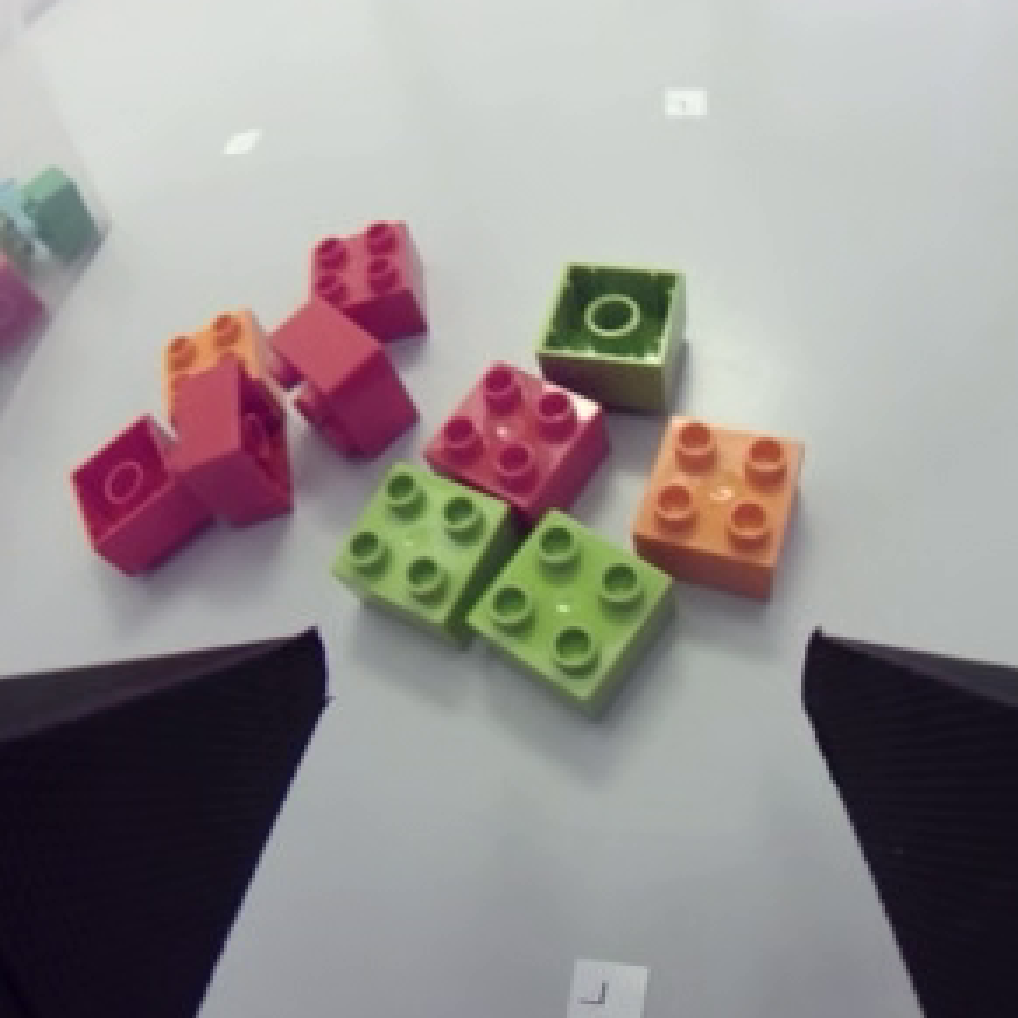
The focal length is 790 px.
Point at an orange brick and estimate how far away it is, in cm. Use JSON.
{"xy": [722, 474], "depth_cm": 17.1}
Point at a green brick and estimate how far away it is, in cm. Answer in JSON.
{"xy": [575, 610], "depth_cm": 16.0}
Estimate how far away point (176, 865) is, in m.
0.063
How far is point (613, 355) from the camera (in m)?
0.198
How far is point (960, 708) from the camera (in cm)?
6.8
